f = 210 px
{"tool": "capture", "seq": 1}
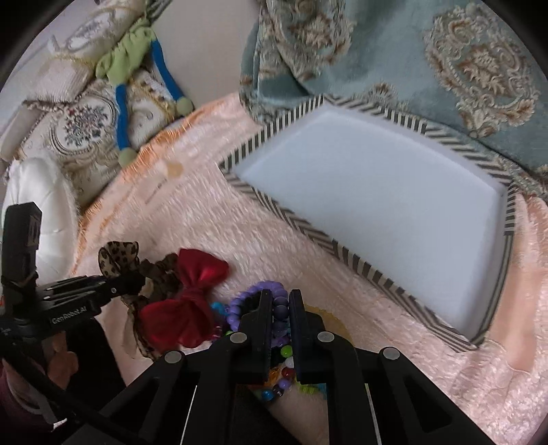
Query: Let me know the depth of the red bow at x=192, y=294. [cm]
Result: 17.7 centimeters
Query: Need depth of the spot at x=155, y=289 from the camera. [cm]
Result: 18.1 centimeters
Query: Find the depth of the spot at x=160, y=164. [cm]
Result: 38.0 centimeters
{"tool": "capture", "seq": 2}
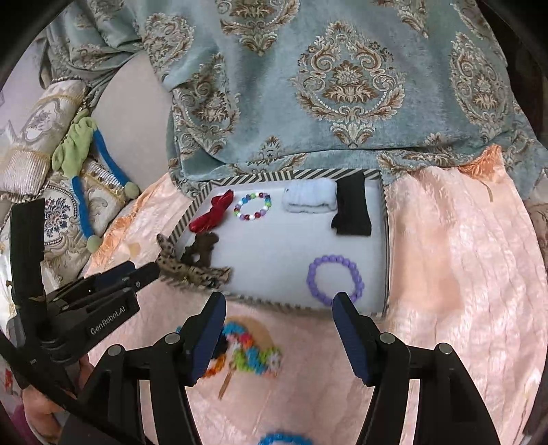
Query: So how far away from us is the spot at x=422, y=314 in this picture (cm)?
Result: 17.1 centimeters
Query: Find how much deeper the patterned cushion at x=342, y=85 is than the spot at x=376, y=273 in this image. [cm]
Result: 7.2 centimeters
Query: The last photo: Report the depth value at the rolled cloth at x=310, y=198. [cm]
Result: 29.6 centimeters
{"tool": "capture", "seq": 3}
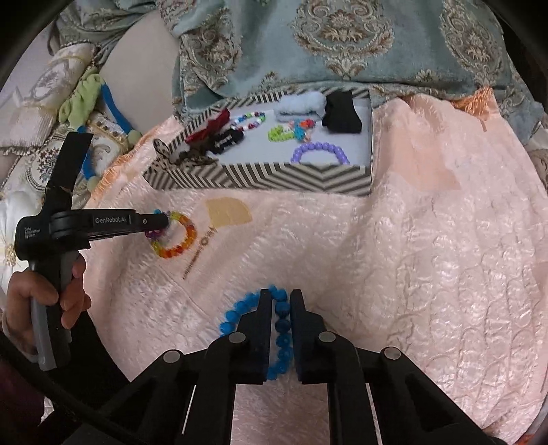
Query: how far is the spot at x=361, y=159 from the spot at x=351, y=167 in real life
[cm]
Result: 6.3 centimeters
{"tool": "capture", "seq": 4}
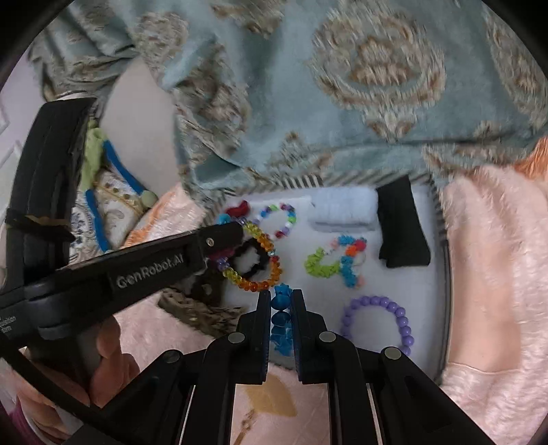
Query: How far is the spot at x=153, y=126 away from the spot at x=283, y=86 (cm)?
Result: 42.2 centimeters
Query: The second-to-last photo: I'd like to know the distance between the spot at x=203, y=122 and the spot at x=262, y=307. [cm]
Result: 41.8 centimeters
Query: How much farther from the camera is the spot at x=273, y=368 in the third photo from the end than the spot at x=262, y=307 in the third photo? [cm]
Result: 8.4 centimeters
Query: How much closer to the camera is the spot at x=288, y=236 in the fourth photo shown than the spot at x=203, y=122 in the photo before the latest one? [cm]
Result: 10.0 centimeters
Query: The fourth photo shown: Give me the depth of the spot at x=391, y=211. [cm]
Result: 19.1 centimeters
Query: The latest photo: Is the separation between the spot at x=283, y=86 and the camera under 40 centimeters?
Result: yes
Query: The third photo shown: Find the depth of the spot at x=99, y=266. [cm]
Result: 24.5 centimeters
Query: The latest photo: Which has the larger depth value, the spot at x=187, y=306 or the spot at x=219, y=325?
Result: the spot at x=187, y=306
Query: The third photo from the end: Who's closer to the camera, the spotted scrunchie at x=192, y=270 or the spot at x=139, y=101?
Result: the spotted scrunchie at x=192, y=270
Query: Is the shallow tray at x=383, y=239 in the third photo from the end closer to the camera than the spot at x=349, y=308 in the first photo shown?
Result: no
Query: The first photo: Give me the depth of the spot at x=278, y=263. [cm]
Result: 19.8 centimeters
